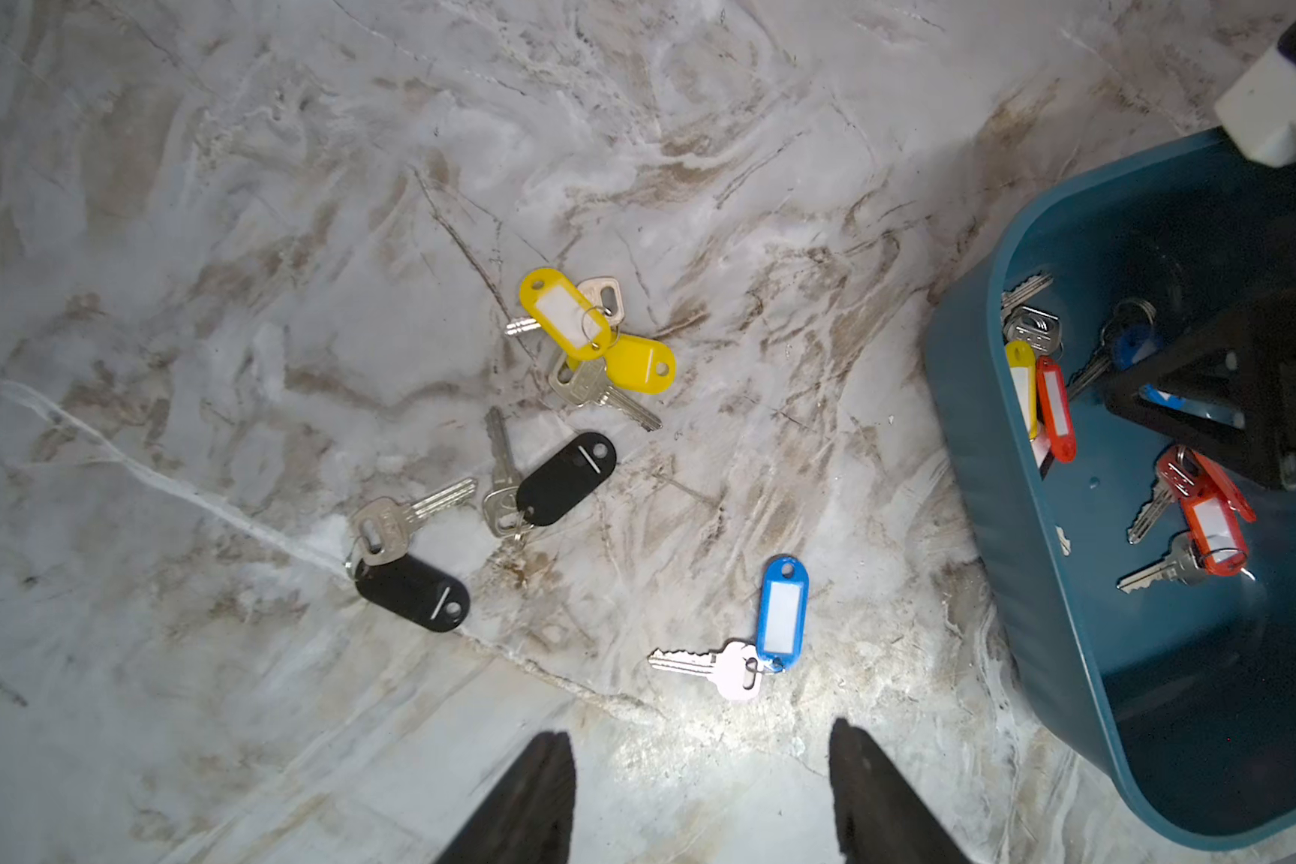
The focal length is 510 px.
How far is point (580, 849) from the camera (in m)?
0.227
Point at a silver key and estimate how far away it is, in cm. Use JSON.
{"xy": [725, 667], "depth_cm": 23.4}
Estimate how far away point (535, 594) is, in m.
0.225
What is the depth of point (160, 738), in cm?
20.8
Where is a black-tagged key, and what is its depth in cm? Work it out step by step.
Position in the image: (565, 480)
Endpoints: (523, 514), (610, 442)
Apparent size = sqrt((610 - 523)**2 + (514 - 442)**2) = 113 px
Actual size ~ 4.7 cm
Depth = focal length * actual size / apparent size = 510 * 4.7 / 113 = 21.2 cm
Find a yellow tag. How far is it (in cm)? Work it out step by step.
Position in the image: (570, 317)
Endpoints: (529, 273), (603, 352)
Apparent size = sqrt((603 - 529)**2 + (352 - 273)**2) = 108 px
Actual size ~ 4.8 cm
Depth = focal length * actual size / apparent size = 510 * 4.8 / 108 = 22.7 cm
